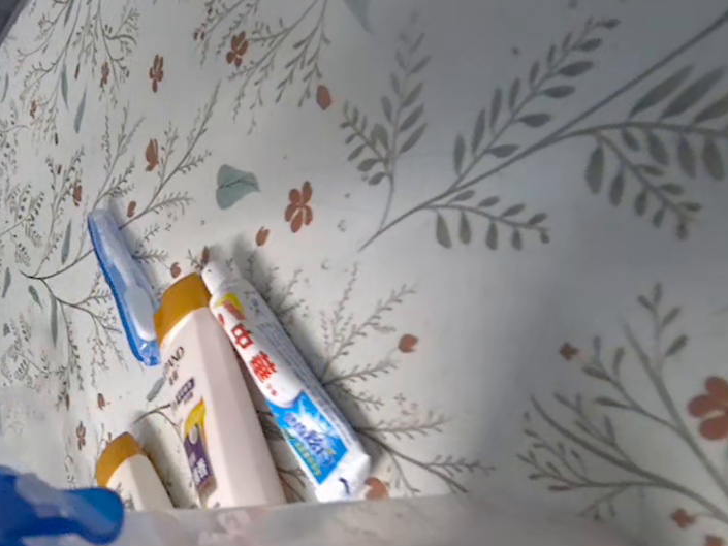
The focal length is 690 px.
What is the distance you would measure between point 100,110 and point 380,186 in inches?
9.64

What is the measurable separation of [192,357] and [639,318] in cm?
15.1

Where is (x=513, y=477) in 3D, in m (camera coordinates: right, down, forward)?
(0.036, 0.050, 0.204)

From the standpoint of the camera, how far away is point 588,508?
7.50 inches

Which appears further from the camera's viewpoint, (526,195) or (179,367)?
(179,367)

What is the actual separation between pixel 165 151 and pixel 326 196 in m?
0.126

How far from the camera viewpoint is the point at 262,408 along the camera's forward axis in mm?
271

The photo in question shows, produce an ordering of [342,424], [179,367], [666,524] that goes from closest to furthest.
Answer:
[666,524], [342,424], [179,367]

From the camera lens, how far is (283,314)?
275 millimetres

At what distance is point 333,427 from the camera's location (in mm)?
238

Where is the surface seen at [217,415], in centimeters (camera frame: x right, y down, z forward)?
(-5.4, 4.9, 25.8)

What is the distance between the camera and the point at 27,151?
523 mm

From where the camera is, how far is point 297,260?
0.271m

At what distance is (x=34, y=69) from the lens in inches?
20.21

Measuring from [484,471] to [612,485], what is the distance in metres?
0.033

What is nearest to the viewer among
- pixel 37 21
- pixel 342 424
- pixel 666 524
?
pixel 666 524

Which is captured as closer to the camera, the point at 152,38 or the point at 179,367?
the point at 179,367

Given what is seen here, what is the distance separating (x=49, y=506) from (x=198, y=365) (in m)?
0.176

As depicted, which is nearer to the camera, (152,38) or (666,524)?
(666,524)

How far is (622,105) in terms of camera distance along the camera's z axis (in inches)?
7.67

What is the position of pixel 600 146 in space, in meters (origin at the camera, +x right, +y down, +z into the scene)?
(0.050, -0.026, 0.197)

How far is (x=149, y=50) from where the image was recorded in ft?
1.219

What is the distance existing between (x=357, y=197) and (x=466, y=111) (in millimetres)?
44
